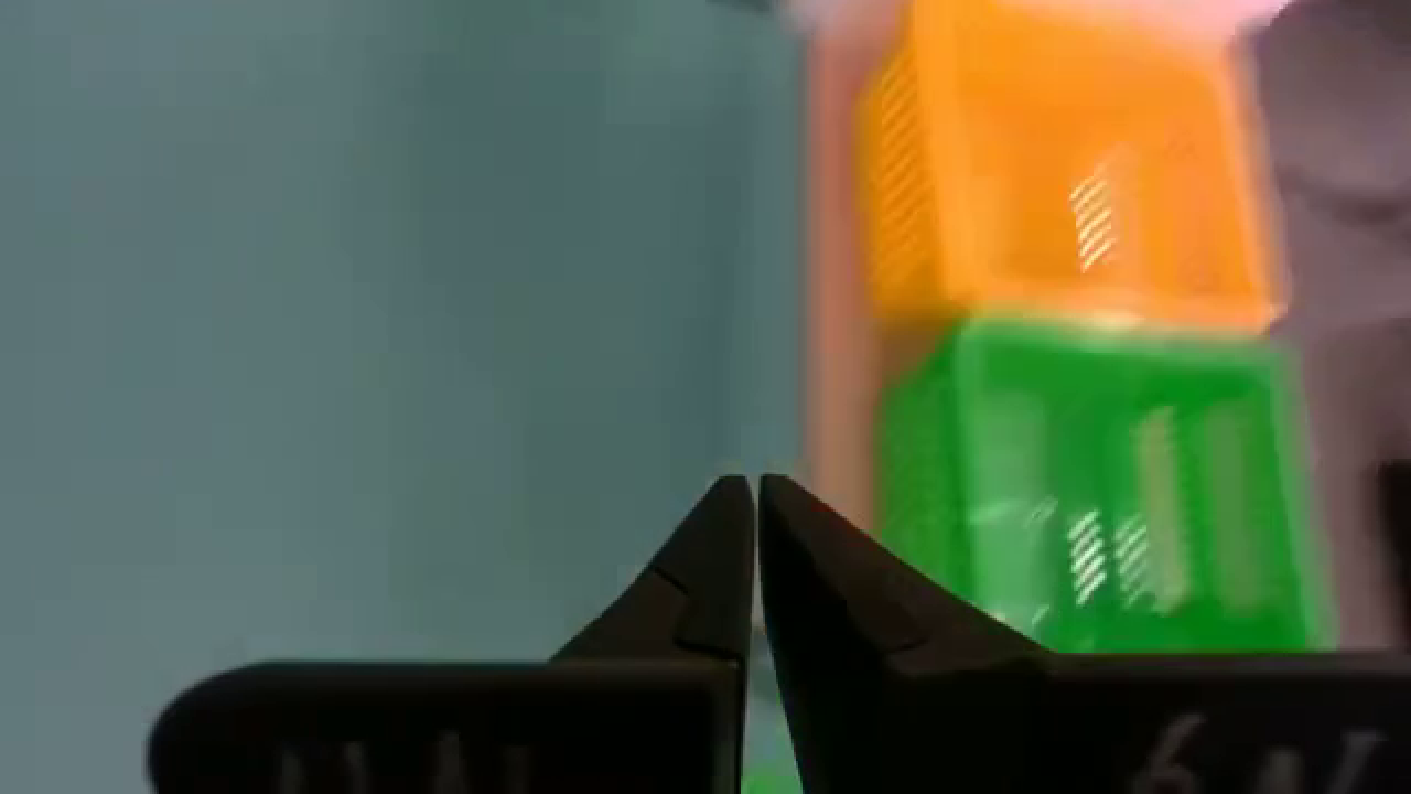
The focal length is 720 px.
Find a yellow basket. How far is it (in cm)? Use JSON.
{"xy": [1061, 197], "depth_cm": 31.7}
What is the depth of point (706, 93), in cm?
43.3
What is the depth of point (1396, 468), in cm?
196.4
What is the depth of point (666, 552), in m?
0.080
